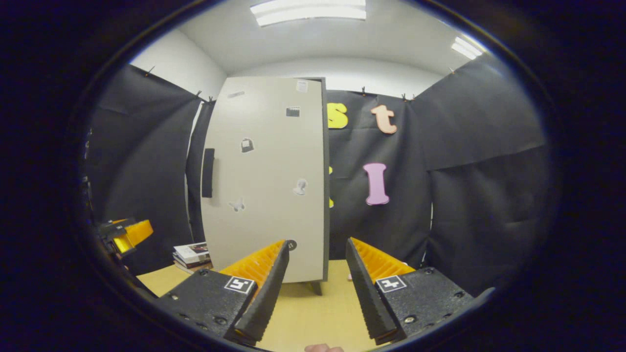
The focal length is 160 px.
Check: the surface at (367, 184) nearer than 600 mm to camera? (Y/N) N
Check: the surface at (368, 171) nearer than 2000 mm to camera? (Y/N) Y
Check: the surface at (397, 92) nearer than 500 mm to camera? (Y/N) N
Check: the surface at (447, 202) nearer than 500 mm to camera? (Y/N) N
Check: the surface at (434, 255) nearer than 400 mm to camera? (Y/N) N
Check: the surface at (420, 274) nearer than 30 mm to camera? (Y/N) N
